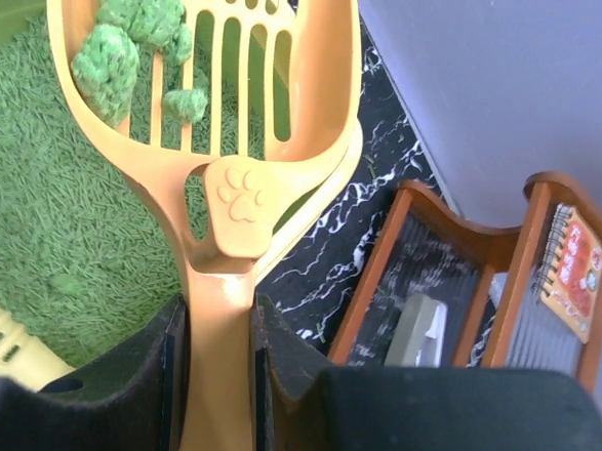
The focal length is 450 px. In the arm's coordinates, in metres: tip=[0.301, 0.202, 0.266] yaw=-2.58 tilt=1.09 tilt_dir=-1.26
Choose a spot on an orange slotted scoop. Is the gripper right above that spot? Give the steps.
Orange slotted scoop: pixel (252, 189)
Where the gripper would land: (103, 313)
Gap right in the picture ~ -0.009 m (measured parallel to the ground, though from here the point appears right of the landing spot)
Gap up in the picture ~ 0.027 m
Picture right, in the arm's axes = (cos(yaw), sin(yaw)) = (cos(-2.58), sin(-2.58)) = (-0.846, -0.533)
Picture up, in the arm's axes = (-sin(yaw), cos(yaw)) = (0.533, -0.846)
Move = gap right * picture right + gap up * picture up = -0.009 * (-0.846, -0.533) + 0.027 * (0.533, -0.846) = (0.022, -0.018) m
Goal = tip + move = (0.301, 0.202) + (0.022, -0.018) = (0.323, 0.184) m
Distance to move = sqrt(0.022**2 + (-0.018)**2) = 0.028 m
Lined up (within 0.02 m)? 0.028 >= 0.02, so no
